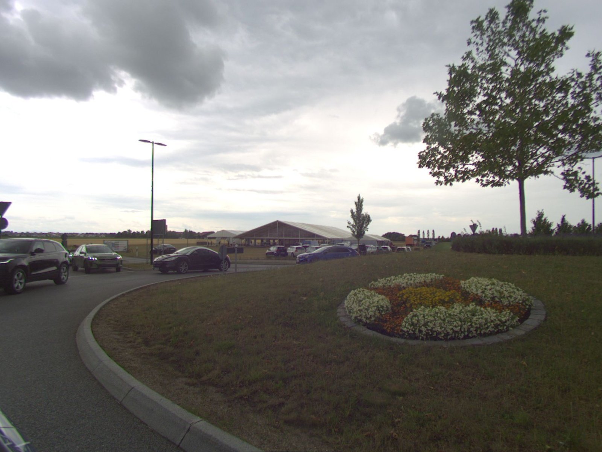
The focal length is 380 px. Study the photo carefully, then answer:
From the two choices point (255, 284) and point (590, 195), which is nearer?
point (255, 284)

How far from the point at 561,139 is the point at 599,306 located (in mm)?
7004

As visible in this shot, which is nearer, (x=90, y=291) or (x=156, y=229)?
(x=90, y=291)

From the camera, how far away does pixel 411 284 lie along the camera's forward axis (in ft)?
20.1

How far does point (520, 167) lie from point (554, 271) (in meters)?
5.73

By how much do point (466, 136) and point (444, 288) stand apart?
30.8ft

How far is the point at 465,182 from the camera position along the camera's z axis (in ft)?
40.3

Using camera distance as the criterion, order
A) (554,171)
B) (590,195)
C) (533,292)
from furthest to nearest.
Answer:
(554,171), (590,195), (533,292)

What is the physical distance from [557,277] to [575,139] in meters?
5.65

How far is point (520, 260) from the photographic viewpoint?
8821mm

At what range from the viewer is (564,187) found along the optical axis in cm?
1026

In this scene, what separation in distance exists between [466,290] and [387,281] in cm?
170

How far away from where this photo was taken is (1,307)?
8802mm

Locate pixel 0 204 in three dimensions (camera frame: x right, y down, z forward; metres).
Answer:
(-14.82, -1.03, 18.07)

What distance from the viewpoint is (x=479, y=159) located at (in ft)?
41.8

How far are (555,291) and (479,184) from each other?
684 cm

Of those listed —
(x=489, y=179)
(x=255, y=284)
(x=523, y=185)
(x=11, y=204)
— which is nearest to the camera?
(x=255, y=284)

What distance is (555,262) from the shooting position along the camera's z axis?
8.12 m

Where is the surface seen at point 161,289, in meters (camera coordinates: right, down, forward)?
(-4.24, 1.89, 11.33)

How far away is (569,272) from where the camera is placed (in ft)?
23.1

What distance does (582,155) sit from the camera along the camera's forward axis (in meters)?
10.7

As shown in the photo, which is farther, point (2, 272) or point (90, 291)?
point (90, 291)

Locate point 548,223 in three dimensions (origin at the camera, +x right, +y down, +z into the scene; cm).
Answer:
(2866, -27, 4454)
